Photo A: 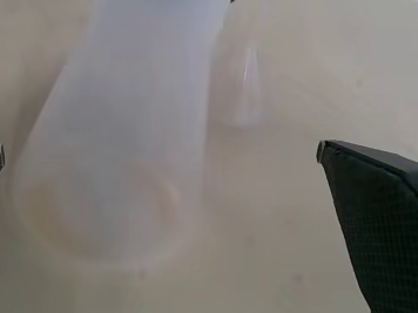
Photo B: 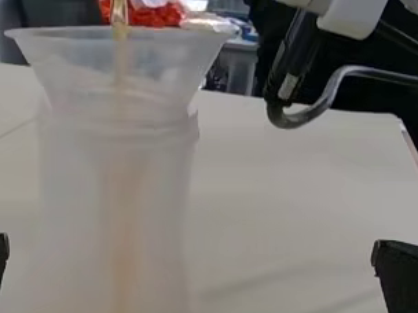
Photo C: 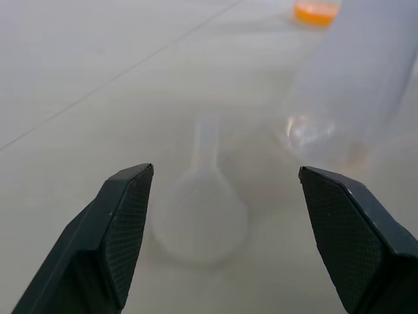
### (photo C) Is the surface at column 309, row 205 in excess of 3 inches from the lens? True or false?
True

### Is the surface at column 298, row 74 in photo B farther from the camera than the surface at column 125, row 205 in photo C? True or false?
True

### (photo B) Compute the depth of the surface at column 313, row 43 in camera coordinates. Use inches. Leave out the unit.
7.2

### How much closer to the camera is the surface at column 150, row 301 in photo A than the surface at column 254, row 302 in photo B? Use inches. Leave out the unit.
3.5

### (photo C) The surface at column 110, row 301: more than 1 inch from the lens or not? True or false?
True

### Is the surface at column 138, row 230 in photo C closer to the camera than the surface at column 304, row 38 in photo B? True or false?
True

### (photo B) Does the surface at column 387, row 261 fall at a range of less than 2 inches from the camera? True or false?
False

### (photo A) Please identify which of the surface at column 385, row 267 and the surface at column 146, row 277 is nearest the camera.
surface at column 385, row 267

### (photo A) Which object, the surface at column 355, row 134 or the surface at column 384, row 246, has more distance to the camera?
surface at column 355, row 134

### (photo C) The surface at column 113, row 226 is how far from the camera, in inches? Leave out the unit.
2.4

